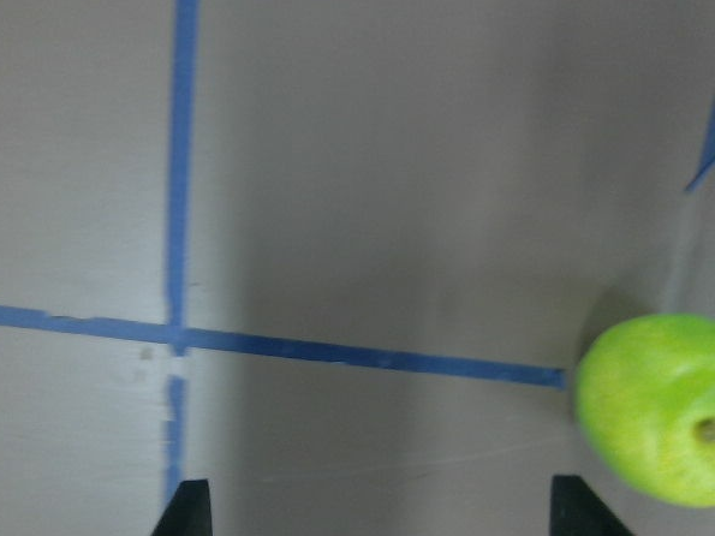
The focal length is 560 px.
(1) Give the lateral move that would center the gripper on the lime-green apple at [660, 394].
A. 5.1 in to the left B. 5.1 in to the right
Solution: B
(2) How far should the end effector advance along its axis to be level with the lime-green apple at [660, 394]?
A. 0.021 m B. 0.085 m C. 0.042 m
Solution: B
